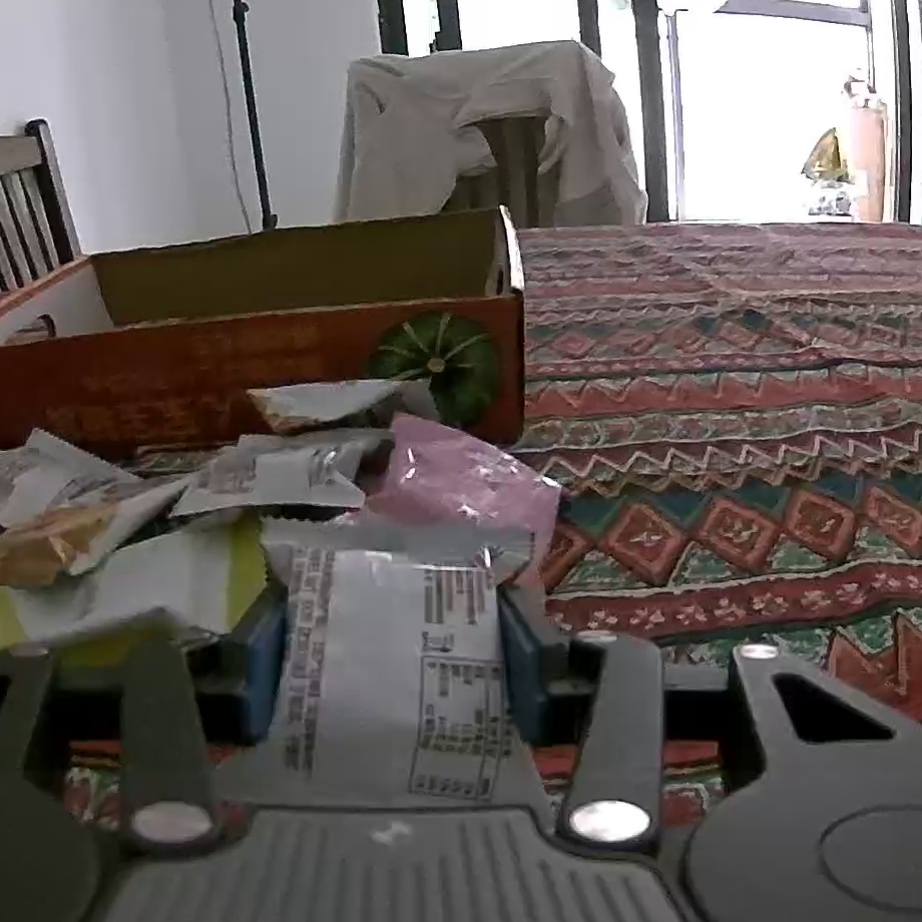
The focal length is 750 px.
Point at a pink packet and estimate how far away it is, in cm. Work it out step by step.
Pixel: (444, 475)
Endpoints: (391, 458), (551, 537)
Apparent size = √((551 − 391)² + (537 − 458)²) = 178 px
Real size ≈ 6.0 cm
Depth = focal length × real size / apparent size = 750 × 6.0 / 178 = 25.3 cm
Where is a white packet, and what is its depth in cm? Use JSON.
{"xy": [43, 475], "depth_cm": 28.9}
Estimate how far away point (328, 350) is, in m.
0.33
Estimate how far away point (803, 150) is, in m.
3.25
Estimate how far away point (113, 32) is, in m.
1.52
